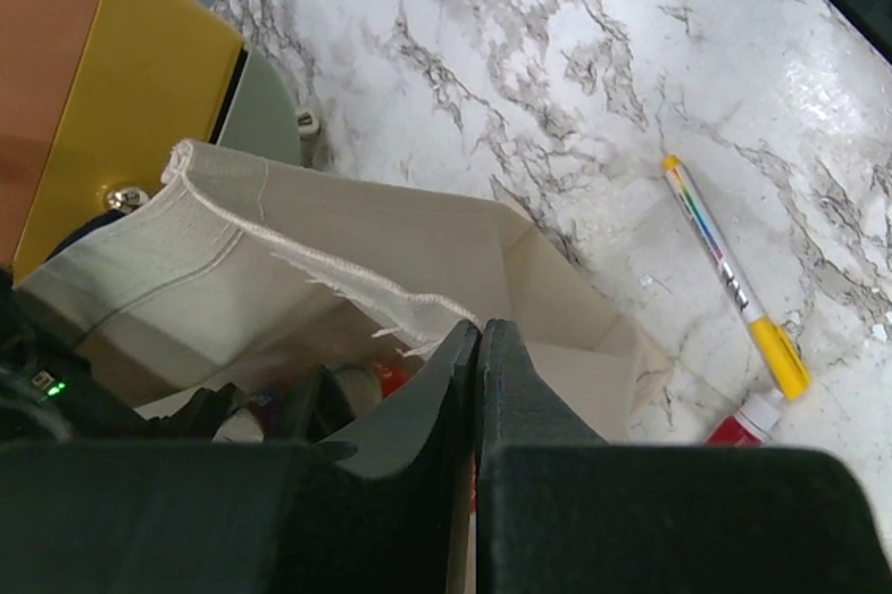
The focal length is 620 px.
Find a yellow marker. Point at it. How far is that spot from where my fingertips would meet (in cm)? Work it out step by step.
Where the fingertips would meet: pixel (483, 336), depth: about 14.9 cm
Yellow marker: pixel (770, 339), depth: about 31.3 cm
Forward = object depth - fingertip depth = 31.3 - 14.9 = 16.4 cm
Right of the fingertips: about 13.7 cm
Down from the fingertips: about 2.2 cm
Total distance = sqrt(forward^2 + right^2 + down^2) = sqrt(16.4^2 + 13.7^2 + 2.2^2) = 21.5 cm
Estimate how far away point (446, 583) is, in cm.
6.9
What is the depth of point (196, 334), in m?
0.237
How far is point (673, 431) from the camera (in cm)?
33.6
